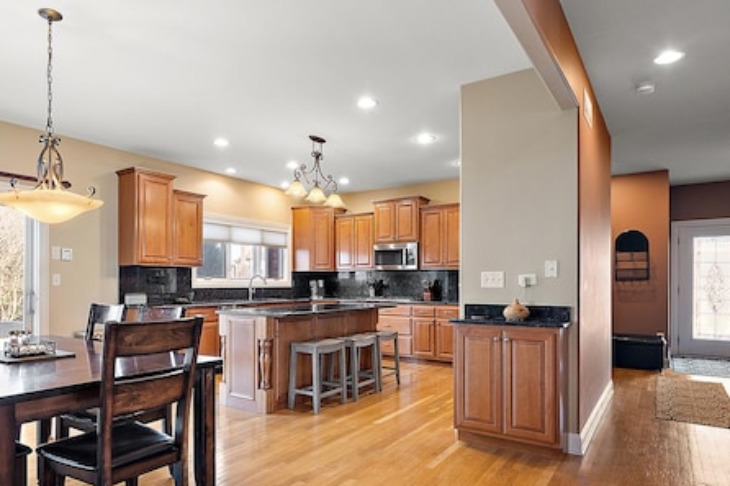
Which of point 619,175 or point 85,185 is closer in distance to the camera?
point 85,185

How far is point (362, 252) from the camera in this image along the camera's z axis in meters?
7.88

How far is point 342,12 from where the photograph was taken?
9.64 ft

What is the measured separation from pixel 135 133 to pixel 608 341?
17.2ft

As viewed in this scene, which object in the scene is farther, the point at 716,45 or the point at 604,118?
the point at 604,118

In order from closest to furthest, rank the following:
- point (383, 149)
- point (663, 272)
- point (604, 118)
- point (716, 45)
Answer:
point (716, 45) < point (604, 118) < point (383, 149) < point (663, 272)

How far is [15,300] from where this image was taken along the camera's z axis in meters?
4.65

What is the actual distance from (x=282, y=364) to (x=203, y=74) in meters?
2.45

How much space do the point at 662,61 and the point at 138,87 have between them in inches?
154

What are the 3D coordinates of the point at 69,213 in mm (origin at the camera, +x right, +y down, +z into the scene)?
(-1769, -172, 2876)

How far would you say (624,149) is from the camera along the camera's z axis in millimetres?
6128

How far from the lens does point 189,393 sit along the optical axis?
2.08m

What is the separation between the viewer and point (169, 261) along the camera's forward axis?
5.75 metres

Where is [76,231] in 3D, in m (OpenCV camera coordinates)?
(-3.07, -0.11, 5.09)

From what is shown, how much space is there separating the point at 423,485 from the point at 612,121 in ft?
13.2

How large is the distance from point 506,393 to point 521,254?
998 mm

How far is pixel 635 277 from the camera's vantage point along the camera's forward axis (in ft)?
23.9

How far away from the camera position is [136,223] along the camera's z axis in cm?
539

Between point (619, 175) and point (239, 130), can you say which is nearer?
point (239, 130)

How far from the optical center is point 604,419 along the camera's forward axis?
13.6 feet

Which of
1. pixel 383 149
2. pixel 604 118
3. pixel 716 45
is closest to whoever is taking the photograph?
pixel 716 45

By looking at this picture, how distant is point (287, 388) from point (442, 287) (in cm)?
375

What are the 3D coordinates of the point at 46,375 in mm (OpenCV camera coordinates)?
(-1334, 556, 1954)
